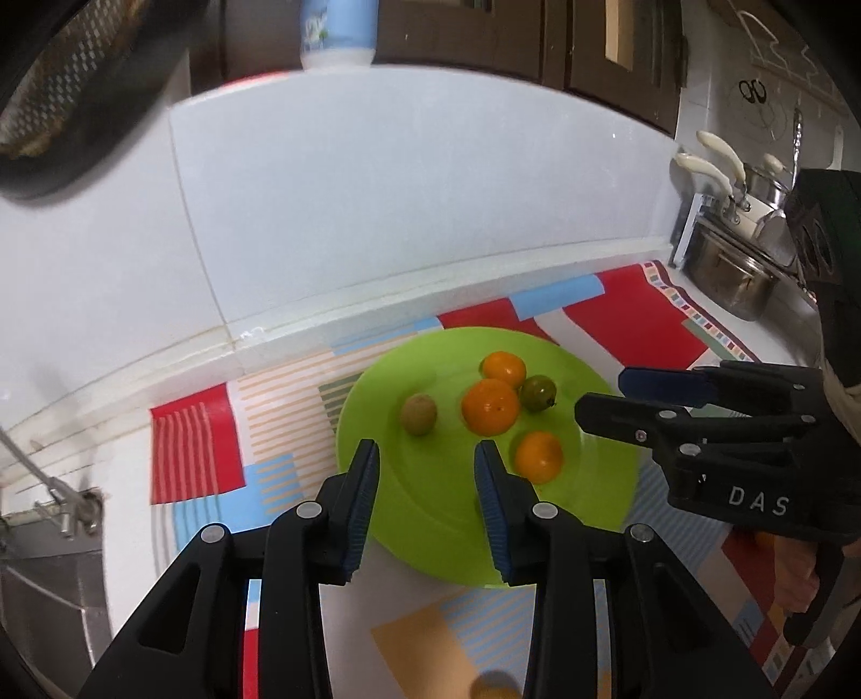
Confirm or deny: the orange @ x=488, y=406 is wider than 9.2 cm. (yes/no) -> No.
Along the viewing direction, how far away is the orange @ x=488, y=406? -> 21.7 cm.
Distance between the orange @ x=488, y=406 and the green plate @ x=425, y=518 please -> 8.3 cm.
